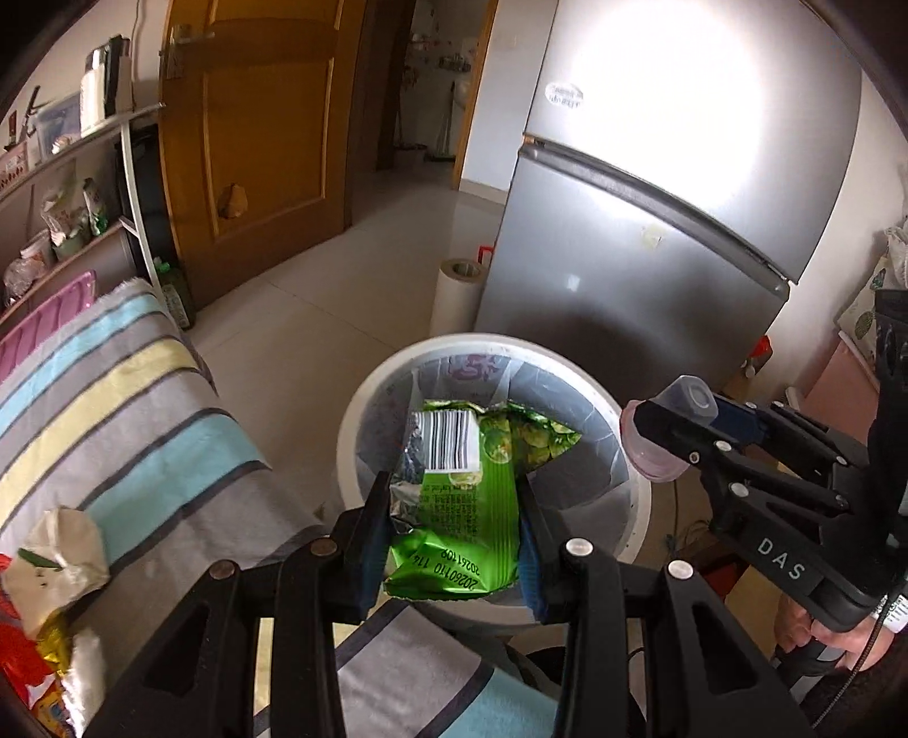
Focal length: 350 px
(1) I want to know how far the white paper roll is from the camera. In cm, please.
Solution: 82.6
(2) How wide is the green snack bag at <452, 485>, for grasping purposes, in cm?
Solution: 3.6
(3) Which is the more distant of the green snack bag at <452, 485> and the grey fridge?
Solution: grey fridge
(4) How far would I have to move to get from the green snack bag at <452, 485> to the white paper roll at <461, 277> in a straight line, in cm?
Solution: 79.0
